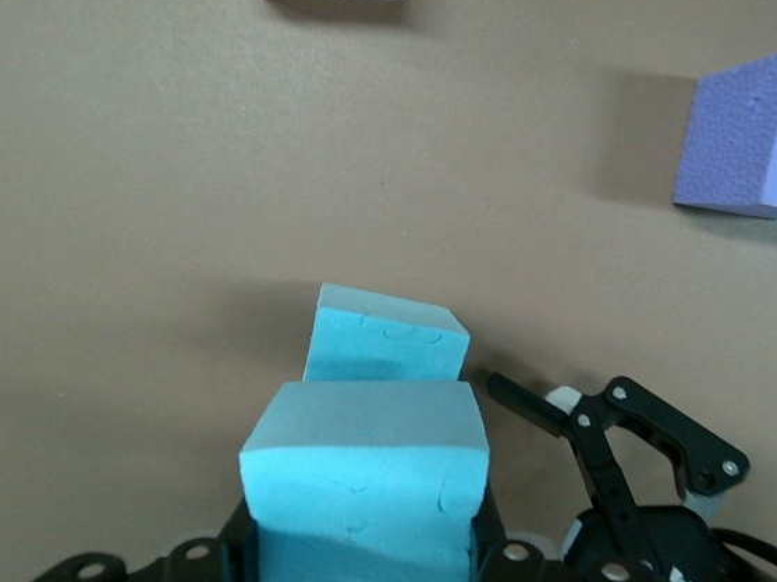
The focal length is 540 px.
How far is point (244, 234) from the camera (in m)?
0.247
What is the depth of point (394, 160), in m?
0.246
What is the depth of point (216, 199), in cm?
24.3
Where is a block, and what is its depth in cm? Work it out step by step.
Pixel: (368, 336)
Opposite edges: (313, 331), (462, 360)
Size in the image = sqrt((462 - 313)^2 + (360 - 331)^2) = 152 px
Physical size: about 5.7 cm
Distance = focal length * physical size / size in the image = 540 * 5.7 / 152 = 20.2 cm
